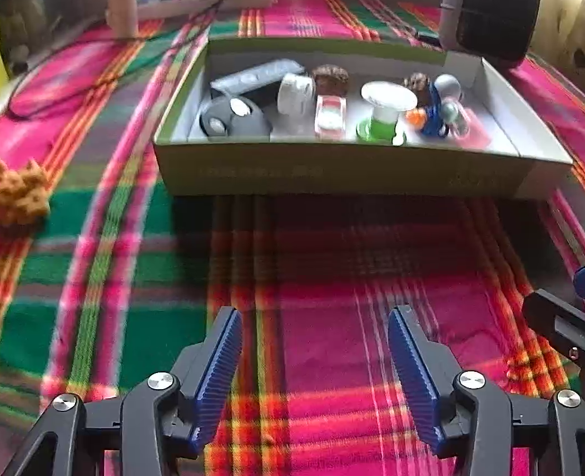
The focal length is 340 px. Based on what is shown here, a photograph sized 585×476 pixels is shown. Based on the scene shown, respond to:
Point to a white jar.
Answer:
(296, 93)

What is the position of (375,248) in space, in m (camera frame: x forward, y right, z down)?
(0.159, 0.039, 0.005)

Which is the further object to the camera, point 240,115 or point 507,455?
point 240,115

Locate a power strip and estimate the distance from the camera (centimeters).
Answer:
(204,1), 38.6 centimeters

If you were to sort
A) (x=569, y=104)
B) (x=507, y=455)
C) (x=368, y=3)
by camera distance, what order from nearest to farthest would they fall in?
(x=507, y=455), (x=569, y=104), (x=368, y=3)

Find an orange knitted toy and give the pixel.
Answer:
[1, 196]

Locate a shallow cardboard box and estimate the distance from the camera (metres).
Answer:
[360,173], 0.165 metres

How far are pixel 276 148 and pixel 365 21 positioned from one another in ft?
1.16

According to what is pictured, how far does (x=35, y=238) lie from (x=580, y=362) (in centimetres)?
26.7

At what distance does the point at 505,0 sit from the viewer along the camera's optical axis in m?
0.25

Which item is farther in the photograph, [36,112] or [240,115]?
[36,112]

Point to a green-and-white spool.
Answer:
[387,109]

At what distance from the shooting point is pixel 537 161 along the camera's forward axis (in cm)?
15.5

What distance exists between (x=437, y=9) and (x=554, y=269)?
0.59 metres

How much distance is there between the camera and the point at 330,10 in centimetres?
41.4

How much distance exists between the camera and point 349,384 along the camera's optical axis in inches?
4.73

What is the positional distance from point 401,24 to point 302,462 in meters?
0.49

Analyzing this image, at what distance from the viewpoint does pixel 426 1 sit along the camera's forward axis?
1.747 feet

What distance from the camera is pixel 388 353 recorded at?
128mm

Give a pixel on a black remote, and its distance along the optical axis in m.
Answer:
(251, 79), 0.210 m

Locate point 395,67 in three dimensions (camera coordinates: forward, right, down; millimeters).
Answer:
(255, 85, -144)

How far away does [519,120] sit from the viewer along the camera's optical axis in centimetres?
20.6

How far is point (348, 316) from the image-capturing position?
0.14 meters
